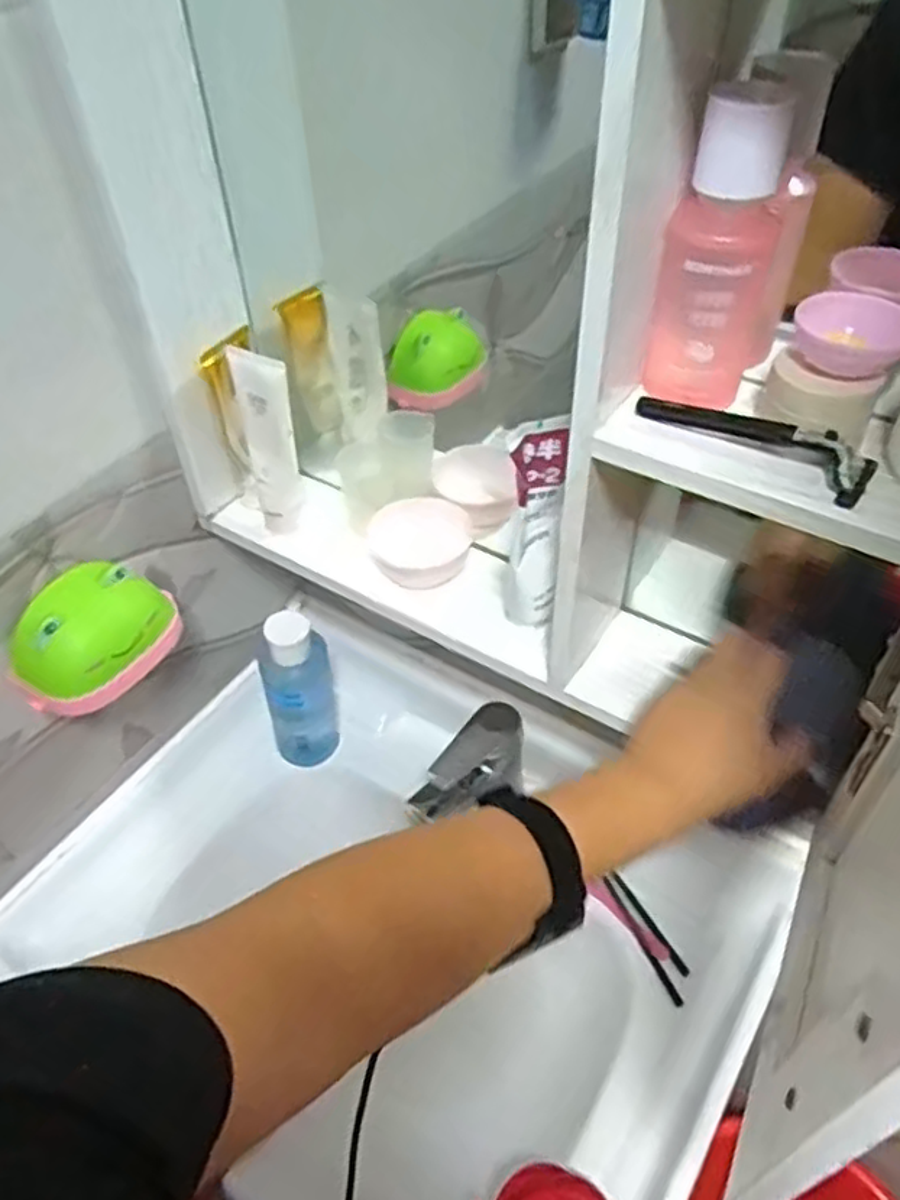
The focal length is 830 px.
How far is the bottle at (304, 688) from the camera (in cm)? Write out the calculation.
Opposite edges: (282, 610), (317, 765)
Real size across the line of sight ≈ 16.1 cm
Size in the image = √((317 − 282)² + (765 − 610)²) = 159 px
Distance from the camera = focal length × real size ÷ size in the image = 830 × 16.1 ÷ 159 = 84.0 cm
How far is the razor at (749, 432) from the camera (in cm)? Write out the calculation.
Opposite edges: (641, 396), (863, 495)
Real size across the line of sight ≈ 12.8 cm
Size in the image = √((863 − 641)² + (495 − 396)²) = 243 px
Distance from the camera = focal length × real size ÷ size in the image = 830 × 12.8 ÷ 243 = 43.7 cm
